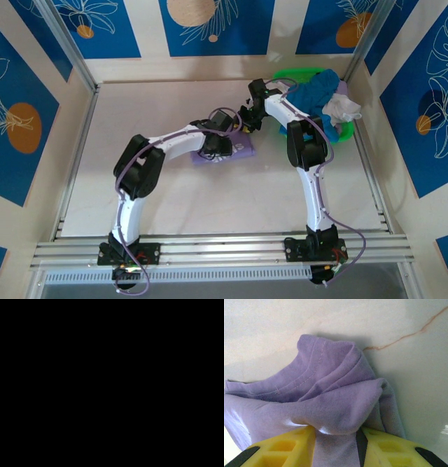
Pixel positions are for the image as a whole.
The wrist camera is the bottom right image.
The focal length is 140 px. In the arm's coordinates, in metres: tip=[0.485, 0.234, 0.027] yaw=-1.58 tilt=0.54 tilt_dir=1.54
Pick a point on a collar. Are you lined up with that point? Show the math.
Collar: at (305, 350)
Where the gripper would land: (337, 432)
Gap right in the image ~ -0.026 m
Gap up in the image ~ 0.052 m
Image right, in the arm's axes = (cos(yaw), sin(yaw)) = (cos(-1.58), sin(-1.58)) = (-0.009, -1.000)
Image up, in the arm's axes = (-sin(yaw), cos(yaw)) = (1.000, -0.009)
Move = gap right * image right + gap up * image up = -0.026 * (-0.009, -1.000) + 0.052 * (1.000, -0.009) = (0.052, 0.026) m
Target = tip + move = (0.485, 0.234) + (0.052, 0.026) = (0.537, 0.260) m
Length of the move = sqrt(0.052**2 + 0.026**2) = 0.058 m
Lined up (within 0.02 m)? 0.058 >= 0.02, so no
